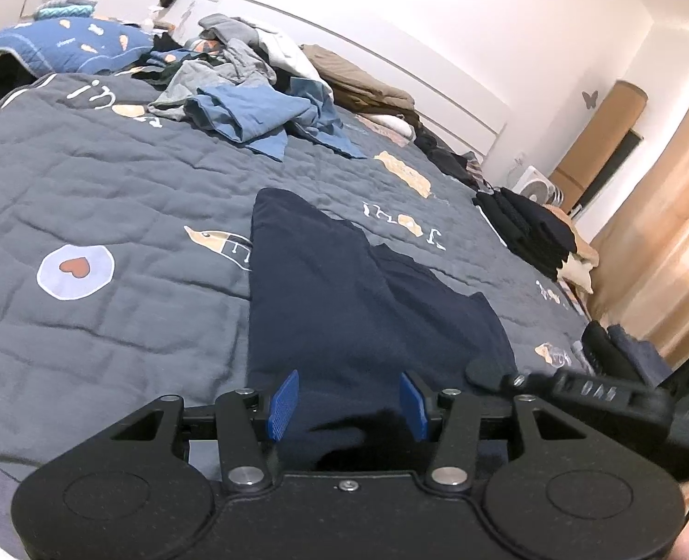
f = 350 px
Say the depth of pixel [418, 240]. about 61.3 centimetres
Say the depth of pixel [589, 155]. about 166.9 centimetres
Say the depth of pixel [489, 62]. about 156.2 centimetres
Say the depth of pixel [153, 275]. about 25.6 centimetres
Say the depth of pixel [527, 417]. about 7.8 centimetres
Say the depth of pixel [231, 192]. about 41.5 centimetres
